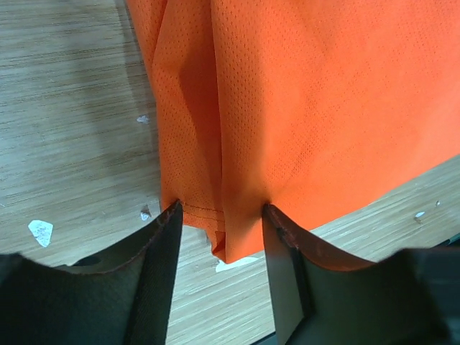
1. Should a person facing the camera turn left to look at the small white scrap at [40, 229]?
no
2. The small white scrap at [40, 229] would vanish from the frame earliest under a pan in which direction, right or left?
right
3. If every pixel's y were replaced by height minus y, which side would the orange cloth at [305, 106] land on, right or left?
right
